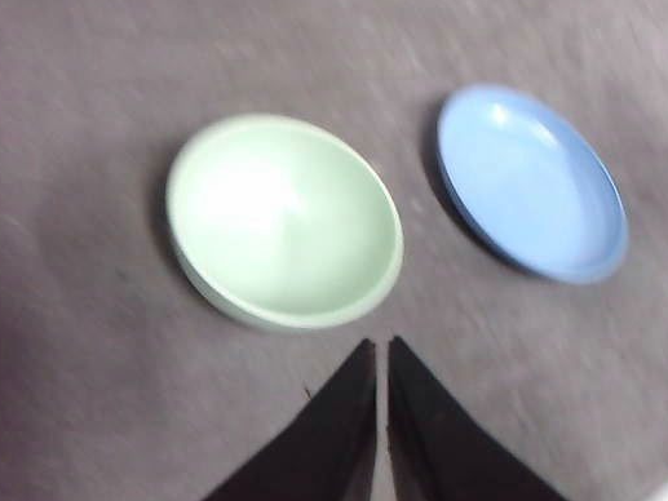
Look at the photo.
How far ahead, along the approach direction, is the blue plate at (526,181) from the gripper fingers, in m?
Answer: approximately 0.408m
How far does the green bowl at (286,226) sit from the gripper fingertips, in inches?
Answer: approximately 10.4in
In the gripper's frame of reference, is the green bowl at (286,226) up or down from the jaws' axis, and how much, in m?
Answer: down 0.068m
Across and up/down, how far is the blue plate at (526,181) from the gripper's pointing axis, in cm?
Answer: right 13.0cm, down 8.8cm
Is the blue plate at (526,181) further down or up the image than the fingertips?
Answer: up
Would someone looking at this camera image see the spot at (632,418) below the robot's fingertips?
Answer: yes
